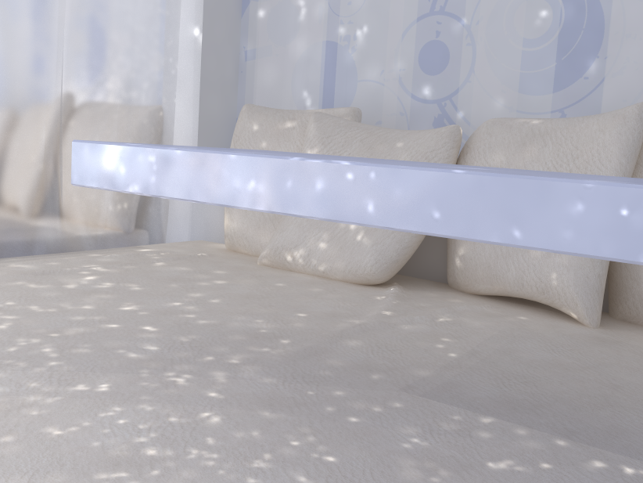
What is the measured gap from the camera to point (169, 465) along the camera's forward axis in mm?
752

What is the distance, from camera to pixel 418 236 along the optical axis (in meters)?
1.81

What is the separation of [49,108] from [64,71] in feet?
0.43

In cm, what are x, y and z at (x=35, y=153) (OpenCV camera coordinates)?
(-87, -27, 214)

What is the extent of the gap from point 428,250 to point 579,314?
60cm

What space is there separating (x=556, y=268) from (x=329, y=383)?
0.75 m

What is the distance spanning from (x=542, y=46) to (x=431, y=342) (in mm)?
1108

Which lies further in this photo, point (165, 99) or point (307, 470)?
point (165, 99)

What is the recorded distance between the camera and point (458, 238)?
2.17 feet

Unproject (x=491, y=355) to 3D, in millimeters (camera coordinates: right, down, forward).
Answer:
(312, 208, 1263)

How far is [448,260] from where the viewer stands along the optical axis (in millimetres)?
1881

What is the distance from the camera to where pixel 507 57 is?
206 centimetres

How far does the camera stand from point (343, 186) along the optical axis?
733 mm

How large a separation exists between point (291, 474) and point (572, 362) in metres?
0.70

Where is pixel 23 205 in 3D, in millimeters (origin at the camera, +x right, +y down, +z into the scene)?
(-902, -110, 2141)

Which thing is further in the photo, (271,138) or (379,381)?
(271,138)

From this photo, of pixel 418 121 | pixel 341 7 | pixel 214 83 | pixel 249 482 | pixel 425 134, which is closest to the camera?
pixel 249 482

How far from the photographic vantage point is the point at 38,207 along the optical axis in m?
2.20

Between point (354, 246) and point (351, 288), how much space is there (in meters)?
0.12

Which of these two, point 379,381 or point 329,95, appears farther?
point 329,95

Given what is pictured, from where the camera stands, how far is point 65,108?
2230mm

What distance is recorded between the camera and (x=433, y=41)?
7.23 feet

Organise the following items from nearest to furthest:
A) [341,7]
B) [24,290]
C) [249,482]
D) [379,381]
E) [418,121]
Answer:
[249,482]
[379,381]
[24,290]
[418,121]
[341,7]
